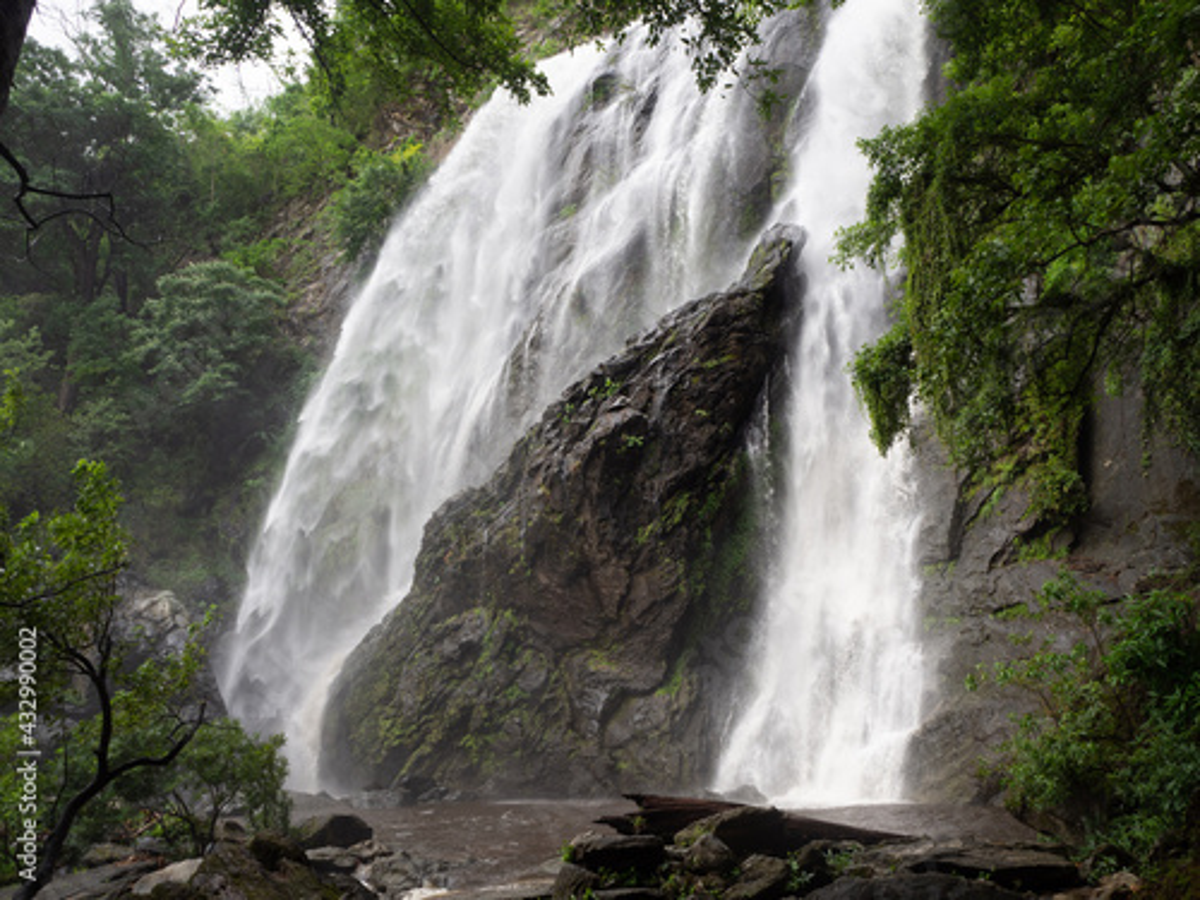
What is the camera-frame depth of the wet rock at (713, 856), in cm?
579.3
